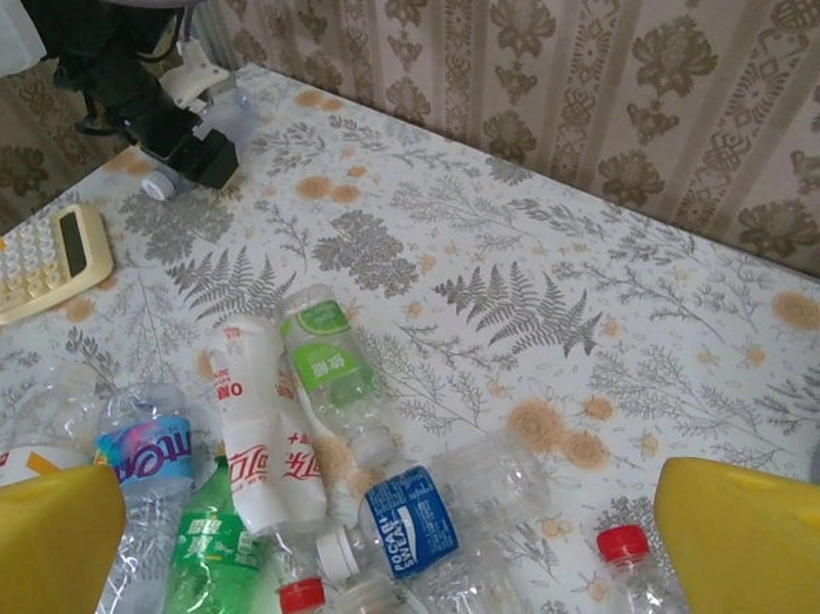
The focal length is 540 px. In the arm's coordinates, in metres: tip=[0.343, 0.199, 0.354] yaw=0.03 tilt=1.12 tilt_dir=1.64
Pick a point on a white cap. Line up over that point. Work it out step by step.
White cap: pixel (334, 548)
Where the gripper would land: below the image
Error right in the image ≈ -0.062 m
Error up in the image ≈ 0.056 m
Image right, in the arm's axes = (cos(yaw), sin(yaw)) = (cos(0.03), sin(0.03)) = (1.000, 0.030)
Image up, in the arm's axes = (-sin(yaw), cos(yaw)) = (-0.030, 1.000)
Move = error right × image right + error up × image up = -0.062 × (1.000, 0.030) + 0.056 × (-0.030, 1.000) = (-0.064, 0.054) m
New position = tip + move = (0.343, 0.199) + (-0.064, 0.054) = (0.279, 0.253) m
Distance to move = √((-0.064)² + 0.054²) = 0.084 m
Lined up already (within 0.02 m)? 0.084 ≥ 0.02, so no
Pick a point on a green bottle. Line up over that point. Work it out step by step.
Green bottle: pixel (218, 558)
Where the gripper would land: below the image
Error right in the image ≈ -0.138 m
Error up in the image ≈ 0.050 m
Image right, in the arm's axes = (cos(yaw), sin(yaw)) = (cos(0.03), sin(0.03)) = (1.000, 0.030)
Image up, in the arm's axes = (-sin(yaw), cos(yaw)) = (-0.030, 1.000)
Move = error right × image right + error up × image up = -0.138 × (1.000, 0.030) + 0.050 × (-0.030, 1.000) = (-0.140, 0.046) m
New position = tip + move = (0.343, 0.199) + (-0.140, 0.046) = (0.203, 0.245) m
Distance to move = √((-0.140)² + 0.046²) = 0.147 m
Lined up already (within 0.02 m)? 0.147 ≥ 0.02, so no
